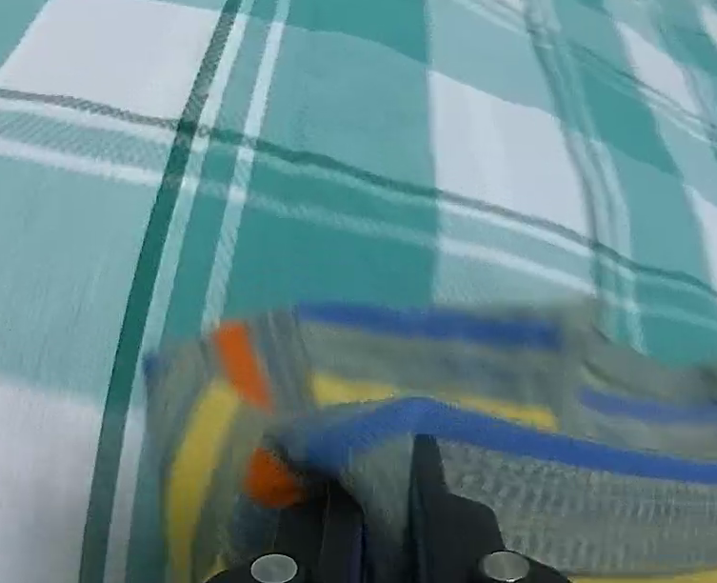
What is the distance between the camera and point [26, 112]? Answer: Around 177 mm.
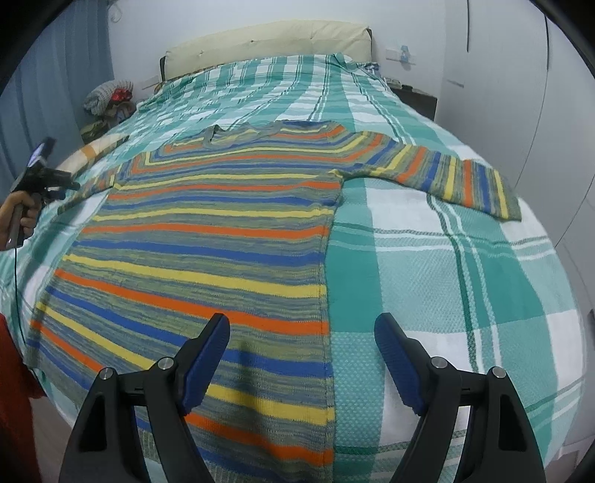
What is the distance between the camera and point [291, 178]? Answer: Around 266 mm.
